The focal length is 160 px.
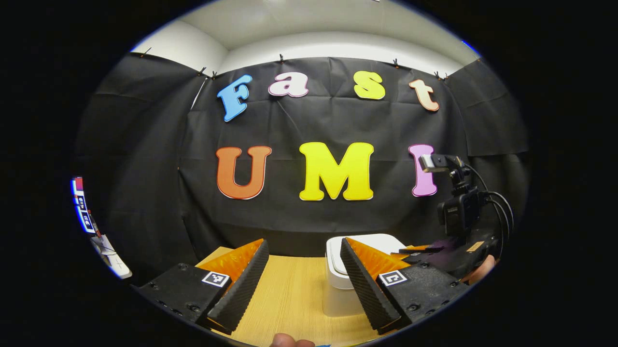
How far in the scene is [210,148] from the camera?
2.386 feet

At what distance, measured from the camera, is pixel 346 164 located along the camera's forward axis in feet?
2.311

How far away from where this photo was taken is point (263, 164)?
70.1 cm

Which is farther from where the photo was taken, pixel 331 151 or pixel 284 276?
pixel 331 151

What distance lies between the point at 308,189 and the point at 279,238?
0.313 metres

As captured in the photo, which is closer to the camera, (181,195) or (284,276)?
(284,276)

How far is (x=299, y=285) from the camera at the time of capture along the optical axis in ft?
1.307

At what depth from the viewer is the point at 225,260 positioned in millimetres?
90

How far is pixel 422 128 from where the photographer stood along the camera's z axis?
625mm

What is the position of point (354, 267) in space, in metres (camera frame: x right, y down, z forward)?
(0.036, 0.081, 0.097)

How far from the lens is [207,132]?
0.727 m

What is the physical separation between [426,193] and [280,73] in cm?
107.6

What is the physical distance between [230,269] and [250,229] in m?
0.705

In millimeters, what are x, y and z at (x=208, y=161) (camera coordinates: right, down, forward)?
(-546, -89, 721)

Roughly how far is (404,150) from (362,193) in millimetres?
336

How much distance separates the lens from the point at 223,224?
0.718 m

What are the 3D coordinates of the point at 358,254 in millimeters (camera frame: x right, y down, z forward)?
(42, 76, 111)

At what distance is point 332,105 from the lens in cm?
70.0

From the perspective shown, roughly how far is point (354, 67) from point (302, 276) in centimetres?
122.7

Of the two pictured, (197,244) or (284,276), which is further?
(197,244)

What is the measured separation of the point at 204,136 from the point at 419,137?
1191 millimetres
